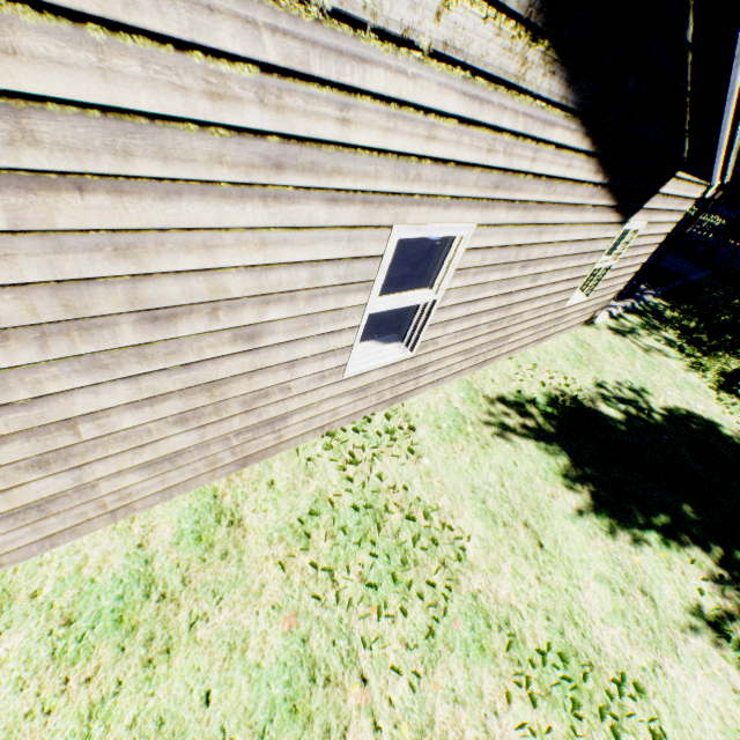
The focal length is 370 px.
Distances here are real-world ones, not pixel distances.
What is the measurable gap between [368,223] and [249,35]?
1.21m

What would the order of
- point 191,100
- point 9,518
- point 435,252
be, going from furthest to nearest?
point 435,252
point 9,518
point 191,100

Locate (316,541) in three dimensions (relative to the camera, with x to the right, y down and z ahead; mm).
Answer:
(-503, 1606, 3461)

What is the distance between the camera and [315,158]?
2.01 metres

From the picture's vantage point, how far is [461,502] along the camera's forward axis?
13.9 ft

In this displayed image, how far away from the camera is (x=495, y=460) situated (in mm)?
4863

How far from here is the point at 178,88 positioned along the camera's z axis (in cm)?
147

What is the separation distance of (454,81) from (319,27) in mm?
966

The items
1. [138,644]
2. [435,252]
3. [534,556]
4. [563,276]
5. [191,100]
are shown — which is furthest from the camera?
[435,252]

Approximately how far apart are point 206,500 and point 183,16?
11.1 feet

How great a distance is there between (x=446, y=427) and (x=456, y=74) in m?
3.86

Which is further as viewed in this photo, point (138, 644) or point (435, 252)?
point (435, 252)

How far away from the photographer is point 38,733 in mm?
2199

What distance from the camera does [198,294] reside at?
7.00 ft

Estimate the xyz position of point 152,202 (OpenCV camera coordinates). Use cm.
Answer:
(-99, -76, 168)

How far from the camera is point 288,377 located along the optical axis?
3.19m

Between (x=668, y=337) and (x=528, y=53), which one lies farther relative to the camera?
(x=668, y=337)

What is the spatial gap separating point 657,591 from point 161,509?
207 inches

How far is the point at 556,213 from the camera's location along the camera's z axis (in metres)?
4.14

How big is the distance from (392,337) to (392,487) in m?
2.84

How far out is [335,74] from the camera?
1.79 metres

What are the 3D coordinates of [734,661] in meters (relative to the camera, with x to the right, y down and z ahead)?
(3.73, 2.98, 3.78)

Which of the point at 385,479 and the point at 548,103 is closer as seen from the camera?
the point at 548,103
